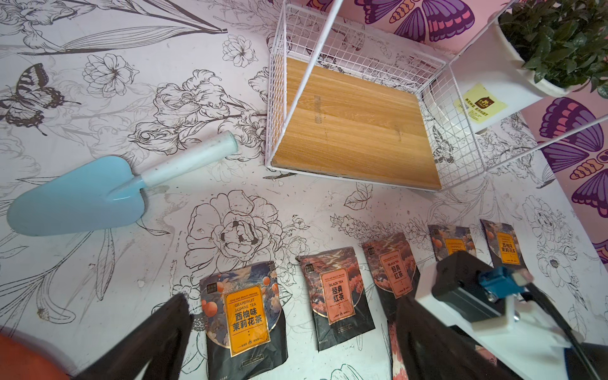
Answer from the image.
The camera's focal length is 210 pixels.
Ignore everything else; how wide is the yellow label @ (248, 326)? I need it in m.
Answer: 0.036 m
